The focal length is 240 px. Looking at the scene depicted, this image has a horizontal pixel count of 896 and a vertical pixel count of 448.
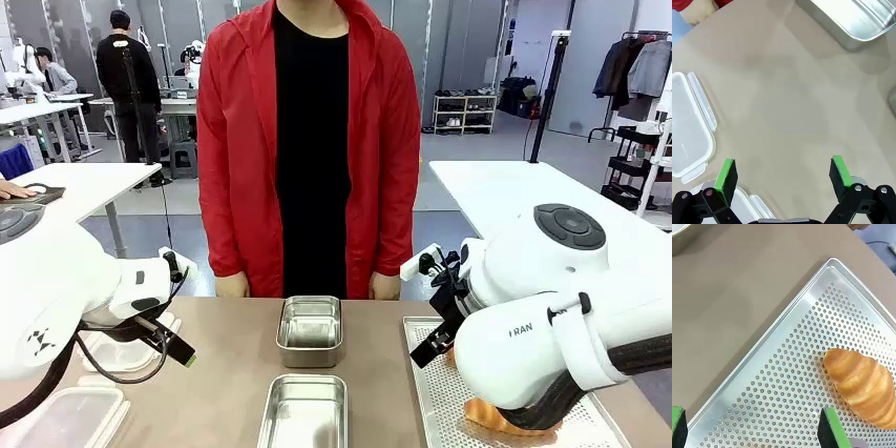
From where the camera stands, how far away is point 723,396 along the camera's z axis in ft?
0.809

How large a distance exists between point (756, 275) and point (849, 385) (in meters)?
0.172

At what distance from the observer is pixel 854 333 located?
1.041ft

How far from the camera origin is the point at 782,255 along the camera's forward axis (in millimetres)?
303

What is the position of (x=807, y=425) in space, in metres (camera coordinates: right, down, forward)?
(0.029, 0.107, 0.273)

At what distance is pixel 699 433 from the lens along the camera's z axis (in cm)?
23.1

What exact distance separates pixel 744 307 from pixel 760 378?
8.4 centimetres

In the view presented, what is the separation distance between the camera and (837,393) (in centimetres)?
29.3

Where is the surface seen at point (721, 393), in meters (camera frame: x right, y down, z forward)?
(-0.067, 0.062, 0.247)

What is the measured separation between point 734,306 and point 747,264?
5.7 centimetres

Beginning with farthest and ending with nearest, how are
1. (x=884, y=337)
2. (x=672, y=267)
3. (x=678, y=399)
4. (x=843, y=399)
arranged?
(x=884, y=337), (x=843, y=399), (x=672, y=267), (x=678, y=399)

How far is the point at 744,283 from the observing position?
279 millimetres

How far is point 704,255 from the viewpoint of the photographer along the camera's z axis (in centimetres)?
26.9

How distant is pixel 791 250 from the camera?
12.18 inches

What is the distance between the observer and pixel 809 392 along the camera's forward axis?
0.281 m

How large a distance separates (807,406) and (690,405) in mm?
136

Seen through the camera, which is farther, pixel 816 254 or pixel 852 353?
pixel 816 254

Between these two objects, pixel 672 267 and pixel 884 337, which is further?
pixel 884 337

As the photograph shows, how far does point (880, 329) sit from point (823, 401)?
13.8 centimetres

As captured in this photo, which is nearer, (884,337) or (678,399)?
(678,399)

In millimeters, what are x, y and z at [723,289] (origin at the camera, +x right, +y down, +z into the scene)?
(-71, -55, 270)

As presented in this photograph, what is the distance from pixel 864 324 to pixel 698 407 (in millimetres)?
242

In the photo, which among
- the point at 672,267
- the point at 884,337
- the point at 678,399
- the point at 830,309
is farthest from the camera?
the point at 884,337
